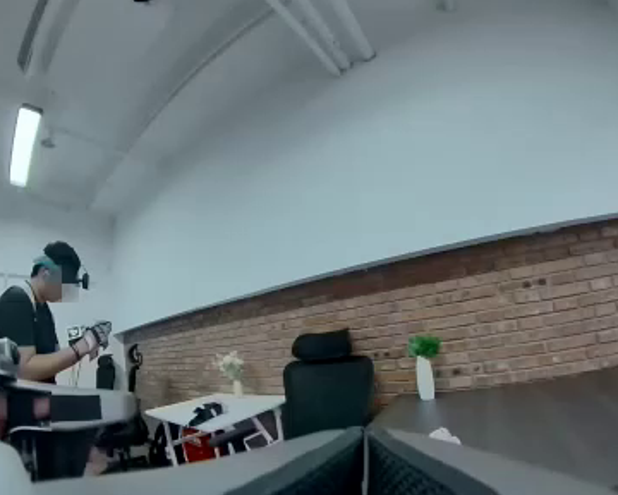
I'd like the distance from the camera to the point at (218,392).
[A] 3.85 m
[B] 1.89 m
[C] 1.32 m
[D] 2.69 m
B
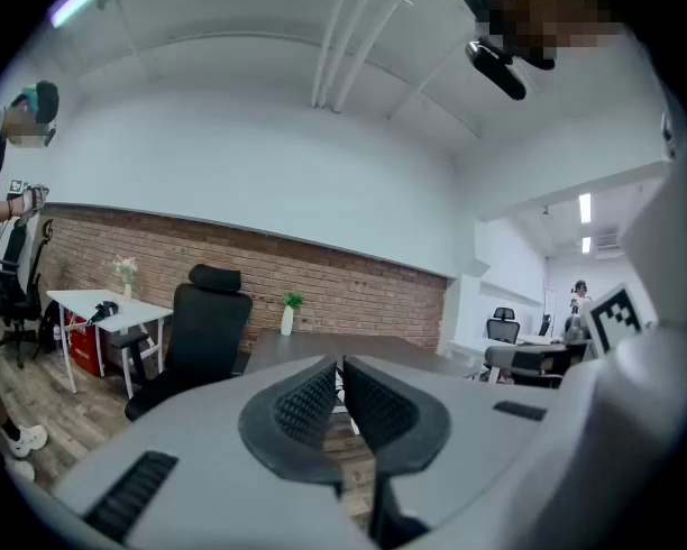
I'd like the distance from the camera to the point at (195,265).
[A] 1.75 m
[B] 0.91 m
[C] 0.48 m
B
